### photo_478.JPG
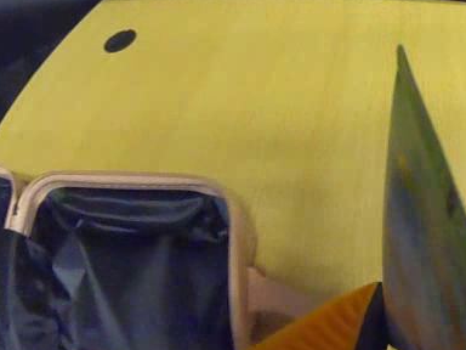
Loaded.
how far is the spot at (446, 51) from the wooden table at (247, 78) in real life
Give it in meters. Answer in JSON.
{"answer_m": 0.250}
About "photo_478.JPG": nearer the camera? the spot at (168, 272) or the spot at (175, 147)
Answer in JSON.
{"answer": "spot at (168, 272)"}
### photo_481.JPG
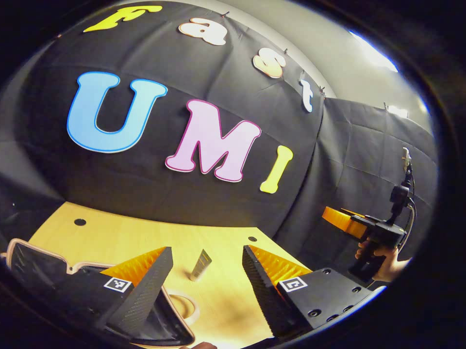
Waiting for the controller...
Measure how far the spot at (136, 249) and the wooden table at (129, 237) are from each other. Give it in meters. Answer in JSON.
{"answer_m": 0.072}
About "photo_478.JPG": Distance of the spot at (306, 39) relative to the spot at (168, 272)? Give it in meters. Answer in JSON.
{"answer_m": 0.350}
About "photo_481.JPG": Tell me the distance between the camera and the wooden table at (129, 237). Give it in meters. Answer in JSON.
{"answer_m": 0.452}
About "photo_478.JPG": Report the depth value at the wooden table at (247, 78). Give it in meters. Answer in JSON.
{"answer_m": 0.454}
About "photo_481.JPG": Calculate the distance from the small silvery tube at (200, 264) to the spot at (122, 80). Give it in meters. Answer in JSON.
{"answer_m": 0.736}
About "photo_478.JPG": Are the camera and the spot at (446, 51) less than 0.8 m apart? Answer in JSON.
{"answer": true}
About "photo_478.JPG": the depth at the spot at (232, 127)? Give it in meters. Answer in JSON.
{"answer_m": 0.420}
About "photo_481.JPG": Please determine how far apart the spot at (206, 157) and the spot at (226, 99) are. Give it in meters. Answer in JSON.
{"answer_m": 0.282}
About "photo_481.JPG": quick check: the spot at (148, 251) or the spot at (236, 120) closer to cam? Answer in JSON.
{"answer": "spot at (148, 251)"}
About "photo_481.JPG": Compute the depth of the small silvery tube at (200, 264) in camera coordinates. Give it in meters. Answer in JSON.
{"answer_m": 0.384}
